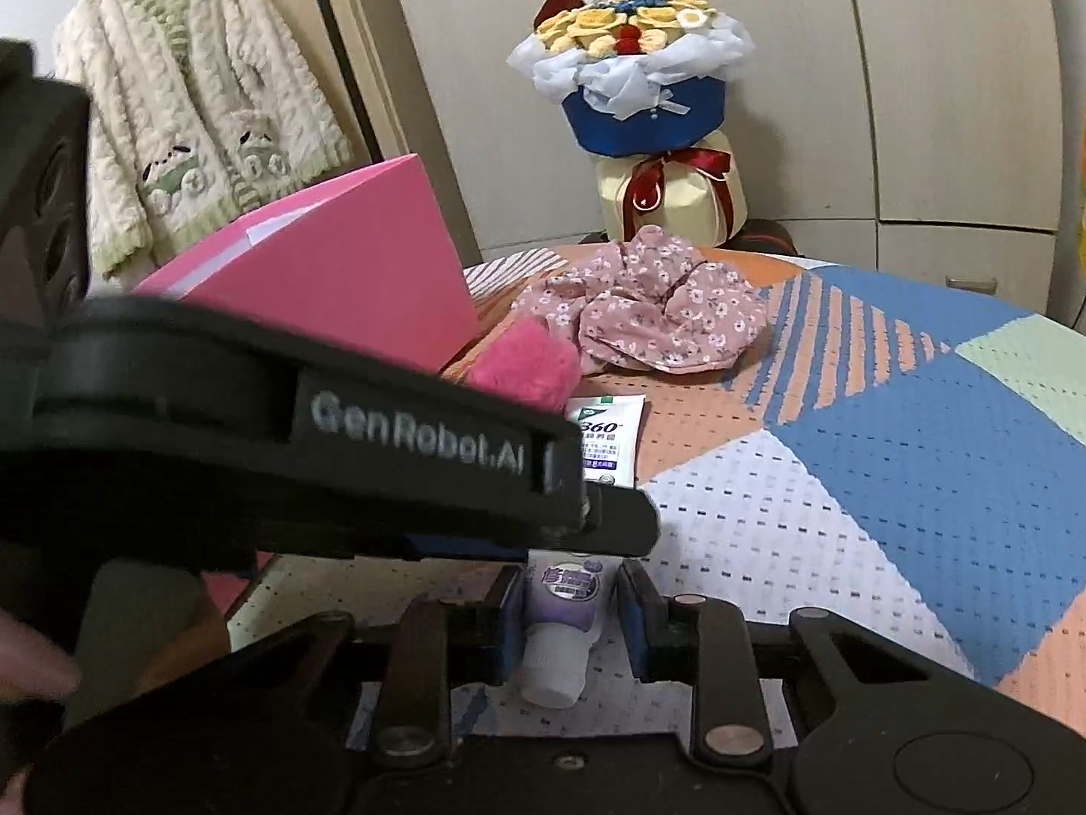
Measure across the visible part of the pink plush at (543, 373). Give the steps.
True size ≈ 3.8 cm
Edges: (490, 343), (573, 391)
Size in the image = sqrt((573 - 490)^2 + (391 - 343)^2) = 96 px
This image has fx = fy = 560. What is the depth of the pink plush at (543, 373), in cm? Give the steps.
Distance = focal length * true size / size in the image = 560 * 3.8 / 96 = 22.2 cm
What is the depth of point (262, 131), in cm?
83.3
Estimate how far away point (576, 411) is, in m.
0.219
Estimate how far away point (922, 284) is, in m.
0.284
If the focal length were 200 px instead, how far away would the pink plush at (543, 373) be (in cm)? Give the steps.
Distance = focal length * true size / size in the image = 200 * 3.8 / 96 = 7.9 cm
